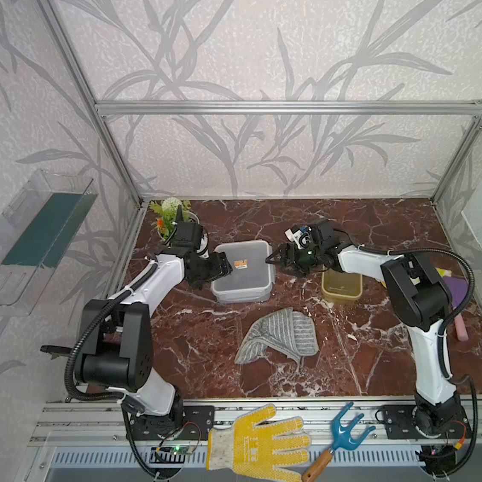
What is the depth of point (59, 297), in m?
0.842
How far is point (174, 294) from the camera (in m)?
0.979
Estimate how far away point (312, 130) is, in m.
1.053
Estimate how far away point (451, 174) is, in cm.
114.8
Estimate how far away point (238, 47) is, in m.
0.850
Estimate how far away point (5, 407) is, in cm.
67.0
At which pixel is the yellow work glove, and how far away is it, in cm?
(252, 449), 71.1 cm
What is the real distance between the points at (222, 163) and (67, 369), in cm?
85.2
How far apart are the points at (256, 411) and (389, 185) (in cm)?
92.5
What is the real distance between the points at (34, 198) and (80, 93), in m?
0.350
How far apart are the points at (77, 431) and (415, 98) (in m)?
1.286
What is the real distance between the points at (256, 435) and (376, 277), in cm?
46.1
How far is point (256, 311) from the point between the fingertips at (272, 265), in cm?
14.3
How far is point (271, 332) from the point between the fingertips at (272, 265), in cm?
20.5
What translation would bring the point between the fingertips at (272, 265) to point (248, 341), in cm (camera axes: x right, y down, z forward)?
-6.7, 19.6, -10.0
